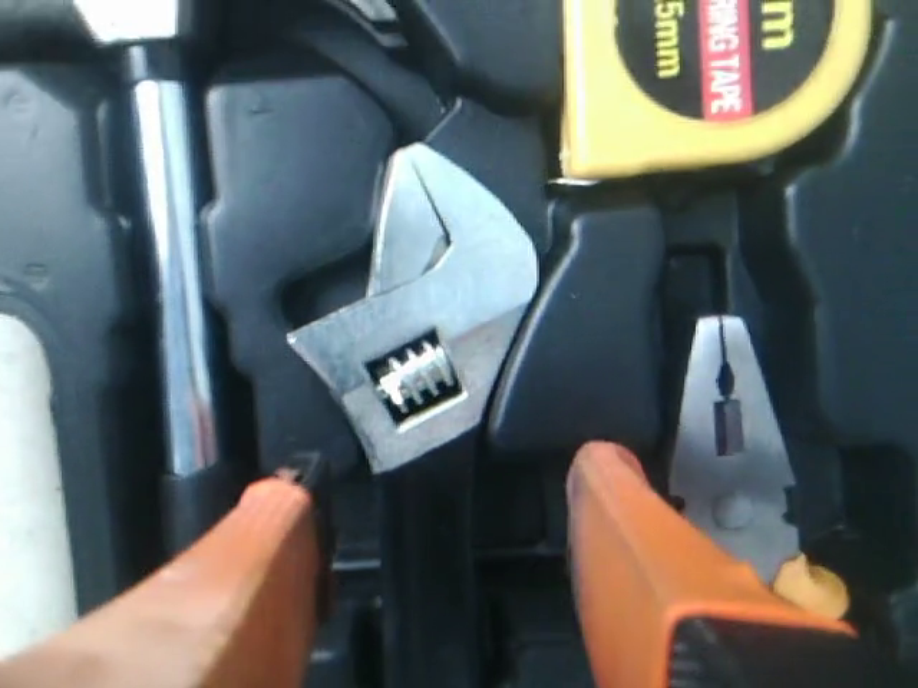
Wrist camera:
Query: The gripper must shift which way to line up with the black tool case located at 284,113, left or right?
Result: left
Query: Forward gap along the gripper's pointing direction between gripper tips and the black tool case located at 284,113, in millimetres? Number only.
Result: 15
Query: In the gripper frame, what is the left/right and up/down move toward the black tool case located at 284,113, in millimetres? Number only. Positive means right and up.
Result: -27, 62
